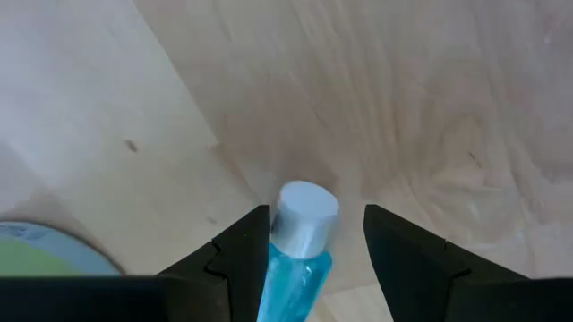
Pointing the fingers straight at the translucent blue tube at column 297, row 256 calls for a shift of 1 centimetre left and 2 centimetres down.
The distance from the camera to the translucent blue tube at column 297, row 256 is 12 centimetres.
